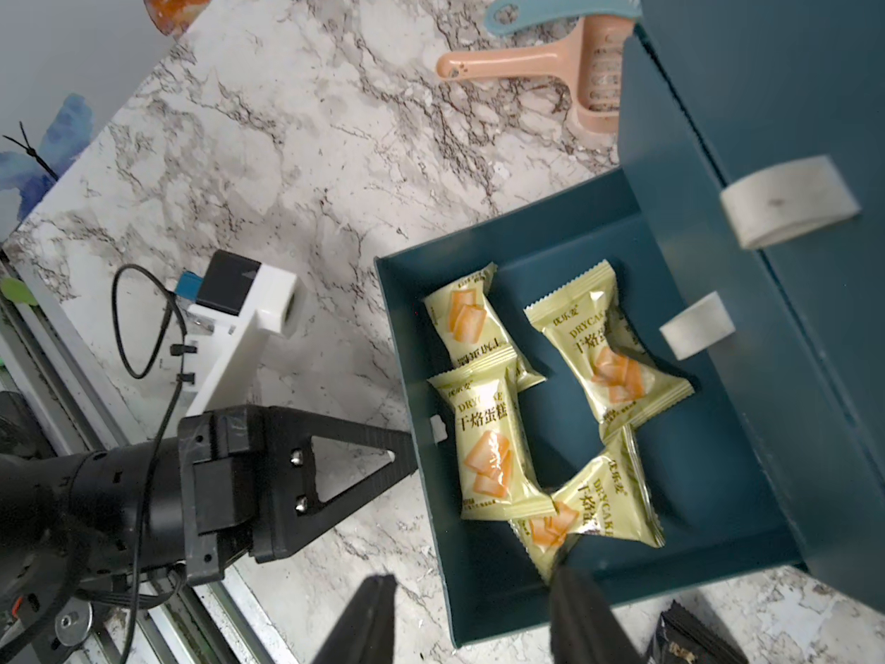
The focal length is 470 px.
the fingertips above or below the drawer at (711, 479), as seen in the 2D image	Below.
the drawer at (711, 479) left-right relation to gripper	Right.
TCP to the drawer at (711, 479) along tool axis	5.3 in.
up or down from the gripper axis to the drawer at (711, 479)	Down.
